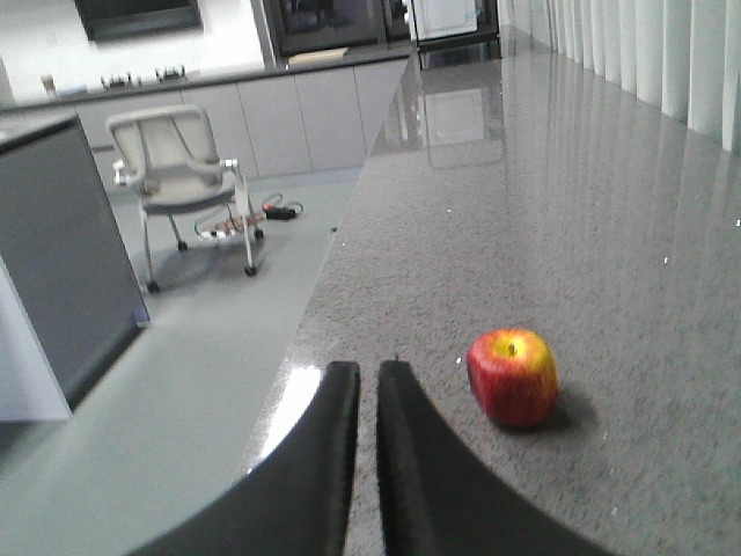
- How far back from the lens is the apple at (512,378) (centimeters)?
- 43.0 centimeters.
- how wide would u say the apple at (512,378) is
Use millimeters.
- Roughly 66 millimeters.
